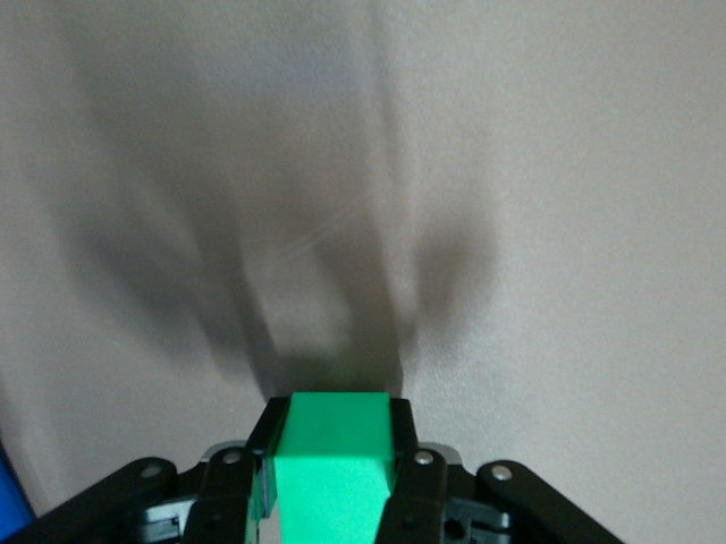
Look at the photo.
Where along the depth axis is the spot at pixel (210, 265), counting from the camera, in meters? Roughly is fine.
0.15
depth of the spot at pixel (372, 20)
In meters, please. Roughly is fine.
0.13
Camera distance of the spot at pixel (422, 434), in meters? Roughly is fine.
0.17
